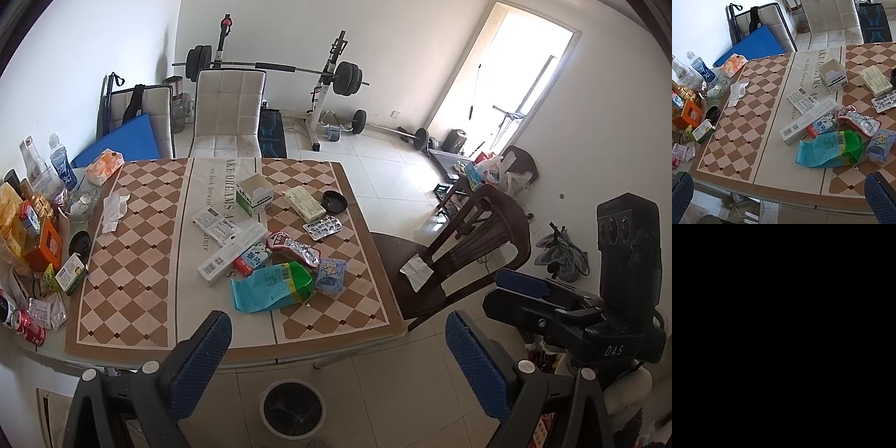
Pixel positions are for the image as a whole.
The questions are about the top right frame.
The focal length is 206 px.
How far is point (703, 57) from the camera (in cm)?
118.6
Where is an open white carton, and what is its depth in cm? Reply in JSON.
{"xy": [833, 76], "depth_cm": 67.4}
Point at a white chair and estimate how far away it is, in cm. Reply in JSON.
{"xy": [830, 12], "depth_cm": 134.8}
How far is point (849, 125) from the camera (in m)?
0.588
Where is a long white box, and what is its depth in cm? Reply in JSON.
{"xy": [807, 120], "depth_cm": 67.2}
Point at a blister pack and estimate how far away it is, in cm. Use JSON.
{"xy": [889, 100], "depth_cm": 59.7}
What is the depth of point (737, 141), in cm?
75.3
